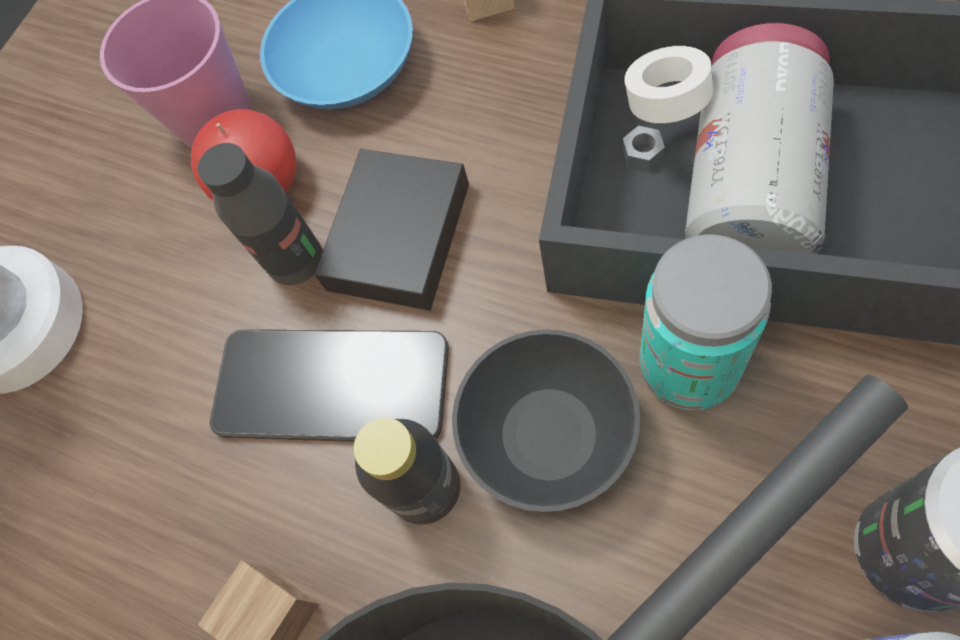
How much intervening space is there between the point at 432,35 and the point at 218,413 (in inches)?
13.46

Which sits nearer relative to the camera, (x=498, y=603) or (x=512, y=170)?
(x=498, y=603)

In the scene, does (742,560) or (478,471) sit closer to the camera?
(742,560)

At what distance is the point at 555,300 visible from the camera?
550mm

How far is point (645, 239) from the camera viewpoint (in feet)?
1.558

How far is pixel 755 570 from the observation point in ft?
1.531

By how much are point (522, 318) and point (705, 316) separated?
0.168 m

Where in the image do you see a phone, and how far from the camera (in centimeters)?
(327, 382), 54.2 centimeters

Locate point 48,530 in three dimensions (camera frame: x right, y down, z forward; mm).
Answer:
(-286, 139, 538)

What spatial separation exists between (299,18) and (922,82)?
46.8cm

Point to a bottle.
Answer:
[260,214]

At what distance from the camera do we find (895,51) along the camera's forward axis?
541 mm

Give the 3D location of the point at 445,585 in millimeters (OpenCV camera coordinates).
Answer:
(-16, 123, 376)

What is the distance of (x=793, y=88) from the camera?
0.492m

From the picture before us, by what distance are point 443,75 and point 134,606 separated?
43.7 centimetres

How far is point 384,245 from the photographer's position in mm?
553

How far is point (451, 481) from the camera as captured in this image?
480mm

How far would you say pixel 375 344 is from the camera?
21.55 inches

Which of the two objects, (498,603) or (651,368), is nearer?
(498,603)
